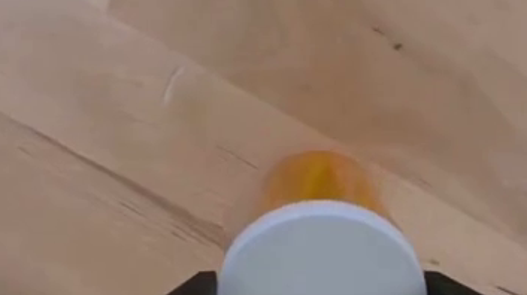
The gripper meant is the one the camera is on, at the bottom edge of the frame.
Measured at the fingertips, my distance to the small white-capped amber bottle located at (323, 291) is 0.5 in.
